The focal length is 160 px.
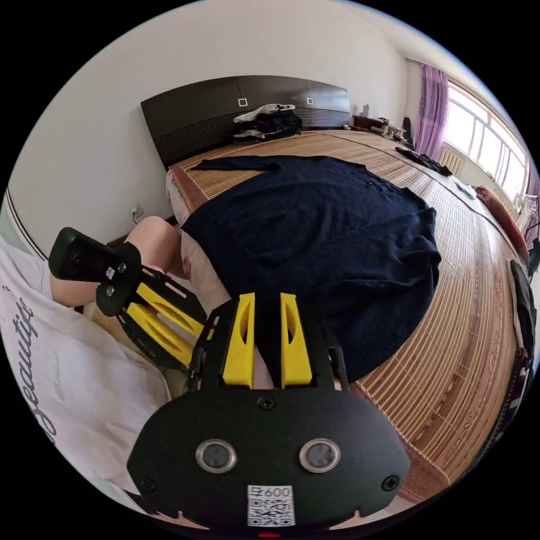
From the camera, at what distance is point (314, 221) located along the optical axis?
1.118 ft

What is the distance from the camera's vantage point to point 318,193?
403mm

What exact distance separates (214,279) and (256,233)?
0.435 feet

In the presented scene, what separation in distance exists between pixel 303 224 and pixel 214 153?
3.289 feet

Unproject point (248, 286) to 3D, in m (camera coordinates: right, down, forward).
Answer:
(-0.038, 0.016, 0.275)

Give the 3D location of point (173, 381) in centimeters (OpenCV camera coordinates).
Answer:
(-29.3, 31.7, 36.3)

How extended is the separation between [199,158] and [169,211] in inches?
34.49

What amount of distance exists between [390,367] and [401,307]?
103 mm

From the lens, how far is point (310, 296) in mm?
251

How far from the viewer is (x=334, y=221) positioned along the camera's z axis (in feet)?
1.11

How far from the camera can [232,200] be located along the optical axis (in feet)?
1.37

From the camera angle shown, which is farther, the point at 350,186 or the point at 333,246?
the point at 350,186

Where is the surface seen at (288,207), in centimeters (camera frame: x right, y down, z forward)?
(4.5, -17.5, 37.7)

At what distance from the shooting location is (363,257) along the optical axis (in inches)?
10.98

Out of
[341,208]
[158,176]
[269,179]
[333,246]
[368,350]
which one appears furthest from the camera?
[158,176]

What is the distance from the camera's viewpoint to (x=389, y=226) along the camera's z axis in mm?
321

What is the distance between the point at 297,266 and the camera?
28.3 centimetres

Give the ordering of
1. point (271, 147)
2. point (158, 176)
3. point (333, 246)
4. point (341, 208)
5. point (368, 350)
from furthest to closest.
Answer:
point (158, 176) > point (271, 147) > point (341, 208) > point (333, 246) > point (368, 350)

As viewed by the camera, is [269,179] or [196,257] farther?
[269,179]

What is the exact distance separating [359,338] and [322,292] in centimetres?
9.4

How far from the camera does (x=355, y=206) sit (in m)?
0.37

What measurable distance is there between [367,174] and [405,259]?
0.45 m
